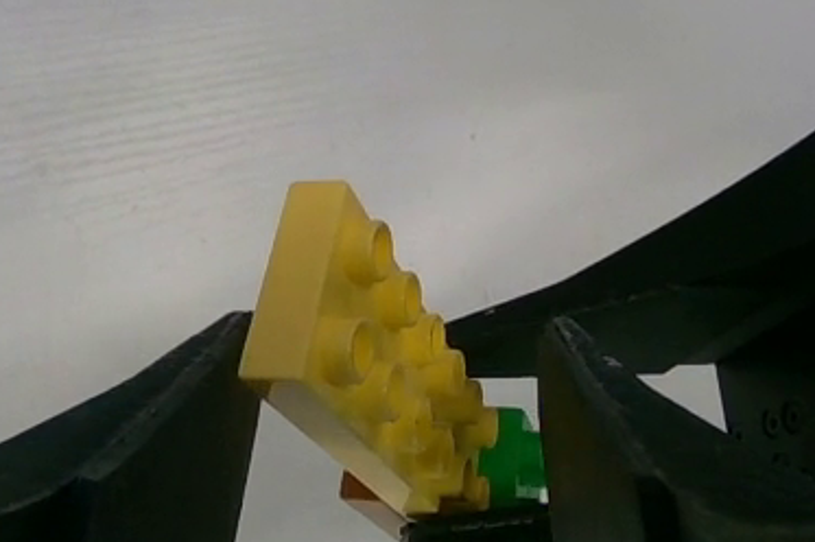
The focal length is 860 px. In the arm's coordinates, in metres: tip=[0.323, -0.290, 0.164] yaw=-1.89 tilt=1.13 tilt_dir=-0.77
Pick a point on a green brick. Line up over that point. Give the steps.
Green brick: at (512, 453)
Going straight down, the gripper lands at: (86, 317)
Offset right in the picture ≈ 0.048 m
Offset up in the picture ≈ -0.028 m
Picture right, in the arm's axes = (cos(yaw), sin(yaw)) = (cos(-1.89), sin(-1.89)) = (-0.314, -0.949)
Picture up, in the arm's axes = (-sin(yaw), cos(yaw)) = (0.949, -0.314)
Move = offset right × picture right + offset up × picture up = 0.048 × (-0.314, -0.949) + (-0.028) × (0.949, -0.314) = (-0.042, -0.037) m
New position = tip + move = (0.323, -0.290) + (-0.042, -0.037) = (0.281, -0.327) m
Length of the move = √((-0.042)² + (-0.037)²) = 0.056 m
Lined up to begin with (within 0.02 m)? 0.056 ≥ 0.02, so no
